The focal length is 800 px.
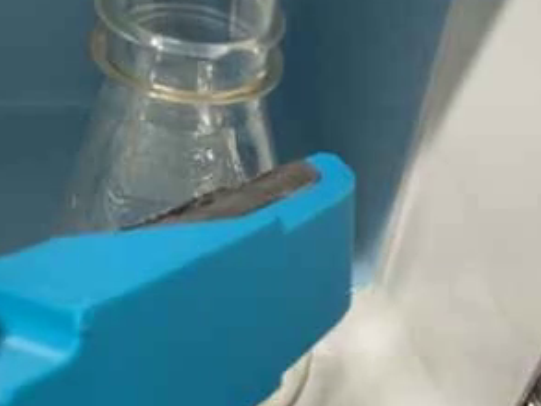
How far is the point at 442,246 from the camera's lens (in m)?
0.226

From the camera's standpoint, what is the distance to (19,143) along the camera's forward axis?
0.312 m

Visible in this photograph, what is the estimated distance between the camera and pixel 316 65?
0.301 metres

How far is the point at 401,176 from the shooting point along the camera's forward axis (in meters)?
0.242

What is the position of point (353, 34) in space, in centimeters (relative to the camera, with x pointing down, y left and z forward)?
(-5.5, -2.7, 27.1)

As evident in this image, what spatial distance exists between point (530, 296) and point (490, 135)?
0.042 metres

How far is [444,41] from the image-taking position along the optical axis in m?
0.218

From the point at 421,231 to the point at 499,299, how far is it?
4.1 centimetres

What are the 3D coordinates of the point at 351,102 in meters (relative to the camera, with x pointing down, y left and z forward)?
(-0.033, -0.027, 0.274)

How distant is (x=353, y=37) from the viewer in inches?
10.68

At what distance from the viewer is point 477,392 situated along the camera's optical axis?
0.210m

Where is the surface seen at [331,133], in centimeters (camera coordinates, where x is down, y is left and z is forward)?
(-2.4, -2.2, 29.1)

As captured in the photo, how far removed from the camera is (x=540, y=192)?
18.5 cm

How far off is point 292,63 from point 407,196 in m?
0.102

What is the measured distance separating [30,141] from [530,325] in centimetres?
20.4

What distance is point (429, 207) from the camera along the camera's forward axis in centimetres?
23.1
